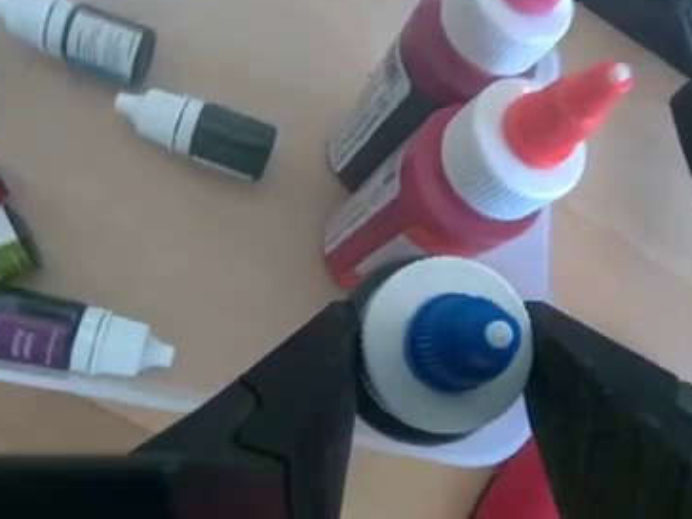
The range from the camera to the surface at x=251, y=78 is 21 centimetres.
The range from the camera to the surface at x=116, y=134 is 19 centimetres.
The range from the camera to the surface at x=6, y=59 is 19 centimetres.
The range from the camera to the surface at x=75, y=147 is 19 centimetres.
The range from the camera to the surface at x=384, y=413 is 10 centimetres.
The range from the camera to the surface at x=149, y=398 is 18 centimetres.
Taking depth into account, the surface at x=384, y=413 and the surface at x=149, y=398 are 11 centimetres apart.
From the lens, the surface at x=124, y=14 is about 20 centimetres away.
